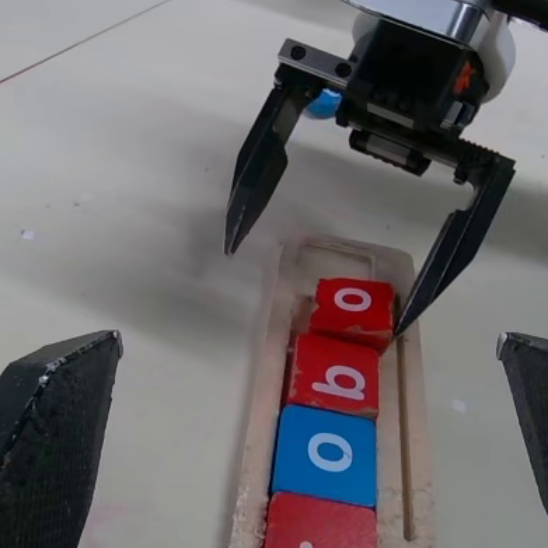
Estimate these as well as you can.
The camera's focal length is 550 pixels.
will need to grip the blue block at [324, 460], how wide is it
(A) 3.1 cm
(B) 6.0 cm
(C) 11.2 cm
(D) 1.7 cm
A
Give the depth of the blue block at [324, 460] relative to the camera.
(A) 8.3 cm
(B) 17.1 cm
B
